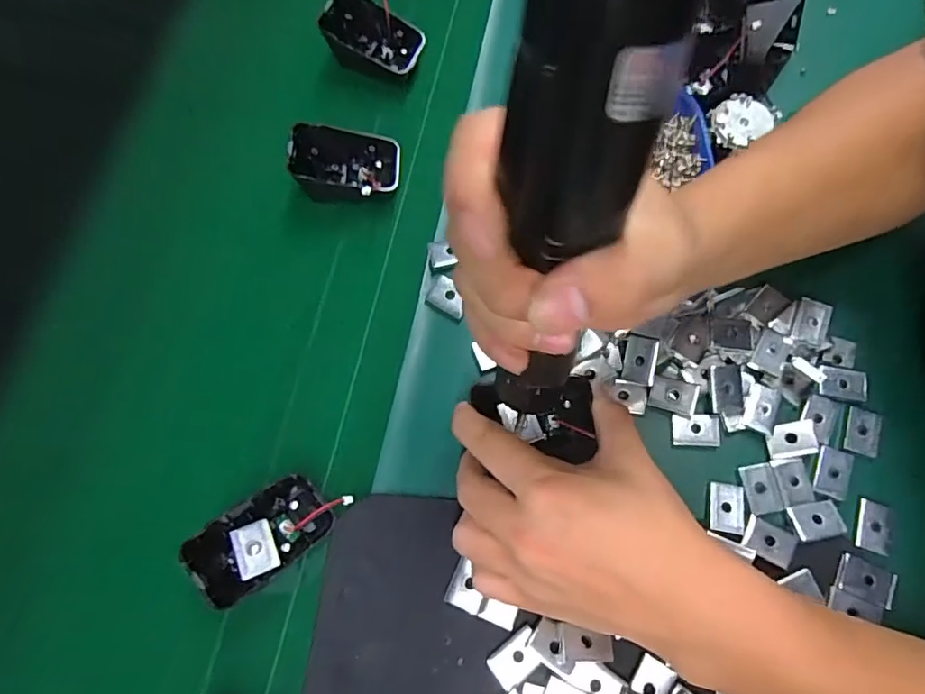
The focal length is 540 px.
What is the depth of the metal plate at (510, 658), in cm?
28.4
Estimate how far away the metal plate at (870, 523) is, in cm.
31.2
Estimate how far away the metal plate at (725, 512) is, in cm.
31.3
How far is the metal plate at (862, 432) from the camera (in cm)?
32.9
